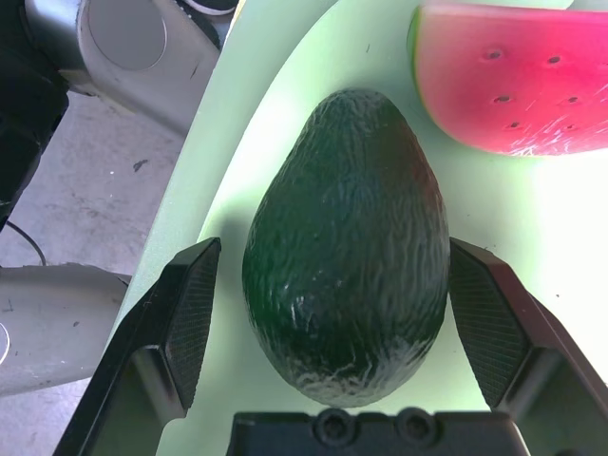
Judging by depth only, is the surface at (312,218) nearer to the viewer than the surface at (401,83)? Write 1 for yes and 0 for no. 1
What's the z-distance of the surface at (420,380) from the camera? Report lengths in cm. approximately 14.1 cm
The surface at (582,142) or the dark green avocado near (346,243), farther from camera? the surface at (582,142)
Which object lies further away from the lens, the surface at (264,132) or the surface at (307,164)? the surface at (264,132)
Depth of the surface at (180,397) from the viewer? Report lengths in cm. approximately 8.9 cm
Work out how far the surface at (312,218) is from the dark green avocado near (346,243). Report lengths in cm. approximately 1.1 cm
